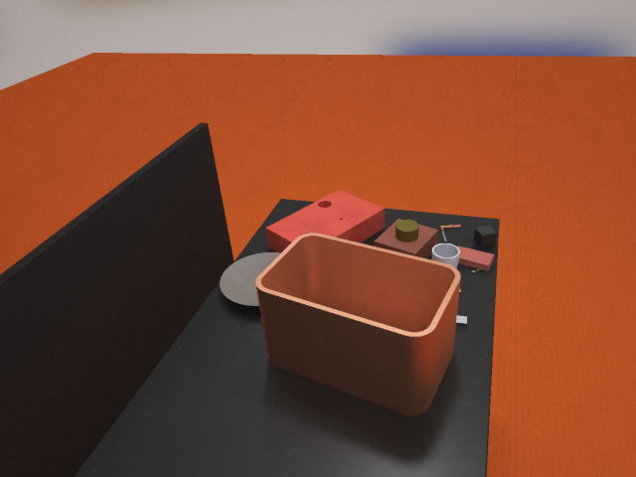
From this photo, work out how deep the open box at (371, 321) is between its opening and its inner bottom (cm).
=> 14cm
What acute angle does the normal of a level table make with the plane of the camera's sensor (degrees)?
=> 33 deg
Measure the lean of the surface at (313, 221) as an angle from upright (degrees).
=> 90 deg
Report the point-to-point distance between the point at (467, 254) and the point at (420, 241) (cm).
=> 10cm
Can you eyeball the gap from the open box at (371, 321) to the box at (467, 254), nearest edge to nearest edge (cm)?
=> 21cm
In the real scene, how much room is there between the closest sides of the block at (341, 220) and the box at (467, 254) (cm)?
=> 17cm
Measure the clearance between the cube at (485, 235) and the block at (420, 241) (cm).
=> 8cm
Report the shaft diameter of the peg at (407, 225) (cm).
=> 4cm
